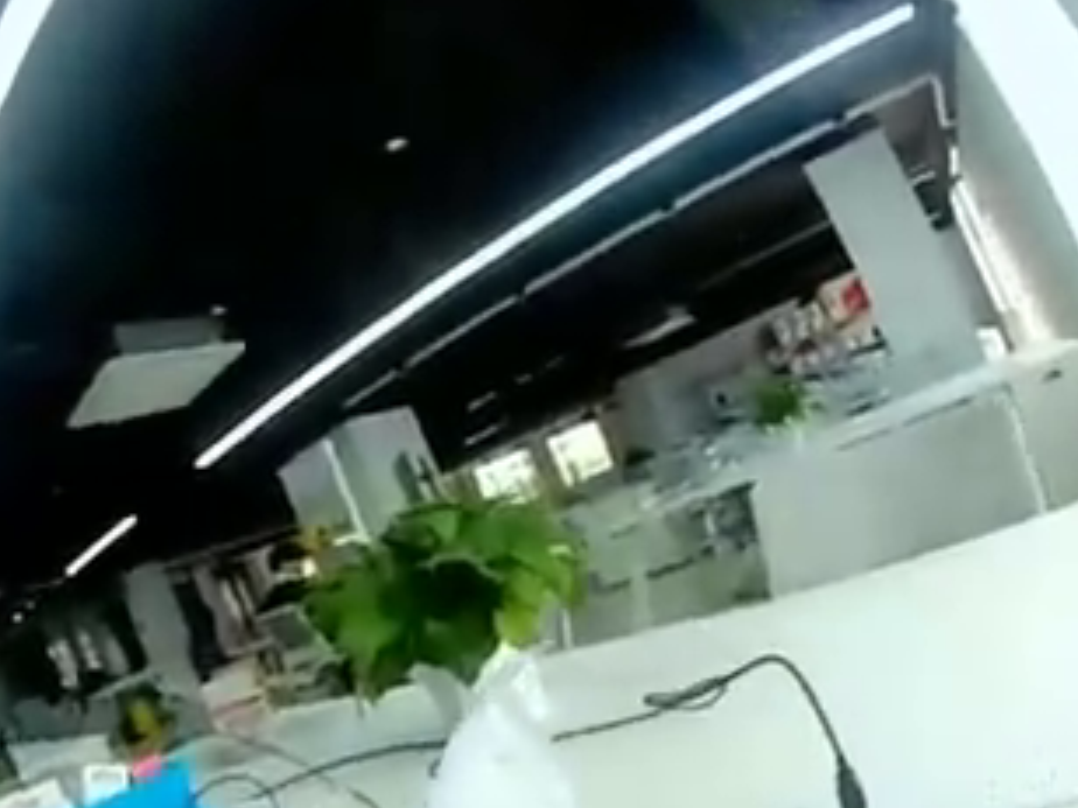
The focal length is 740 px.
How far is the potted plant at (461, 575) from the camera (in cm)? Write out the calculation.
True size ≈ 30.4 cm
Opposite edges: (355, 682), (533, 504)
Apparent size = √((533 - 355)² + (682 - 504)²) = 252 px
Depth = focal length × true size / apparent size = 740 × 30.4 / 252 = 89.3 cm
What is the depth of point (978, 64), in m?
2.880
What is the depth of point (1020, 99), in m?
2.530
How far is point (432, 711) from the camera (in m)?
1.181
